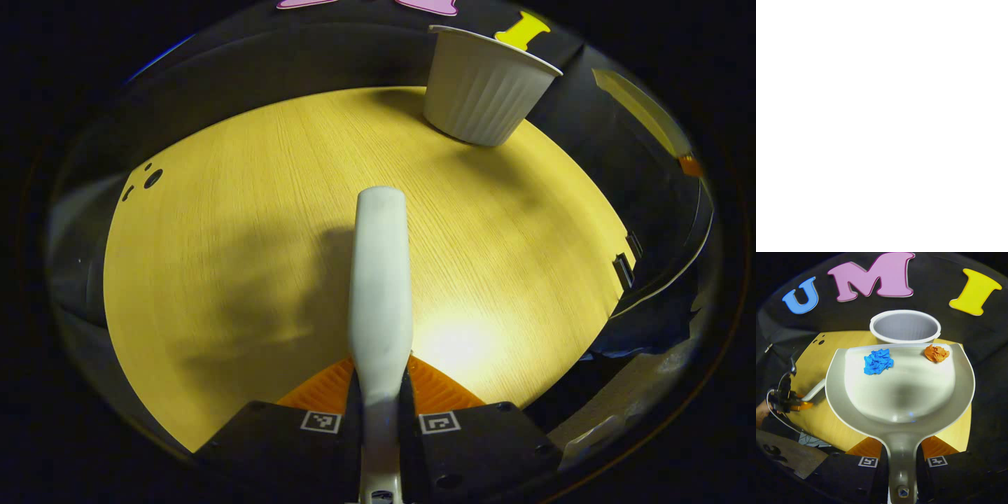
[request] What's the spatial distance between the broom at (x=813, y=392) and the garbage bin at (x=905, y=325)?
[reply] 48.8 centimeters
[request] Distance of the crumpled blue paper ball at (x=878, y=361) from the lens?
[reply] 17.4 centimeters
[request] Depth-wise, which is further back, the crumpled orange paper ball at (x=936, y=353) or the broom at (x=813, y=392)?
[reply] the broom
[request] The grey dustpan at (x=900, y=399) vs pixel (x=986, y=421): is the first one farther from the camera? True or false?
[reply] false
